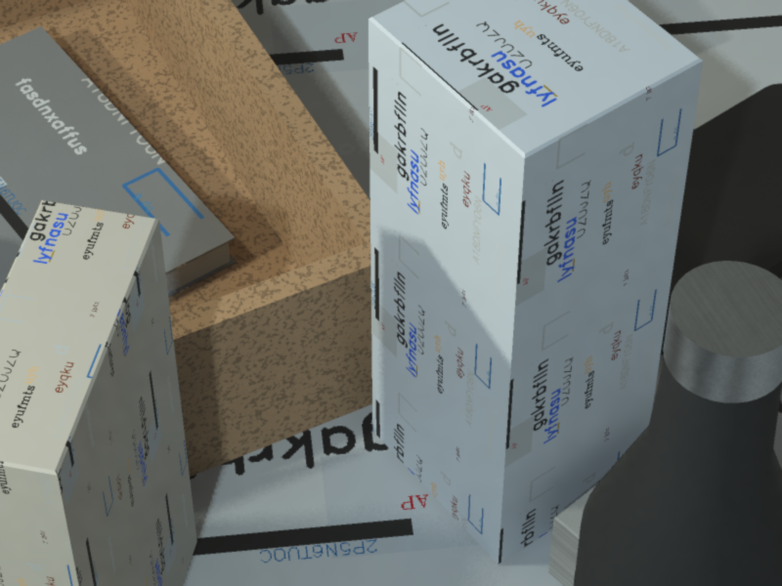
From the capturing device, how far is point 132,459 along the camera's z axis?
2.086ft

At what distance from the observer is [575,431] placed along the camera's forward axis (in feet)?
2.329

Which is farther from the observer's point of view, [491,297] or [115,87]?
[115,87]

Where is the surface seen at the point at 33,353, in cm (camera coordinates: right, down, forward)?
(-9.7, 1.6, 58.7)

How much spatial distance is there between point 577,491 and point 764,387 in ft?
0.774

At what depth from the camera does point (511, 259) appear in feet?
2.045

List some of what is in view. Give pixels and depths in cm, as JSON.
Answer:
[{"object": "box", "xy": [521, 245], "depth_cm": 61.7}]

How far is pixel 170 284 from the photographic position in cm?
81.1

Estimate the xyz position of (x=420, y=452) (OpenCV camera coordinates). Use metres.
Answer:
(0.010, 0.055, 0.747)

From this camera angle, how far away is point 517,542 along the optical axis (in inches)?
28.94

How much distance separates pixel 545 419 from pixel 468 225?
0.087 metres

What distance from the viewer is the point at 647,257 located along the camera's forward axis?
0.667 meters

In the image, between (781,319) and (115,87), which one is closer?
(781,319)

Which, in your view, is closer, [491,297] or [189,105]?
[491,297]

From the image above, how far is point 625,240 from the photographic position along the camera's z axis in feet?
2.139

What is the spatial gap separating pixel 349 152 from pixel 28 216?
0.133 meters

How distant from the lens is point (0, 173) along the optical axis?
83.6 cm

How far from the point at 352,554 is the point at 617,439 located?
9.9 centimetres
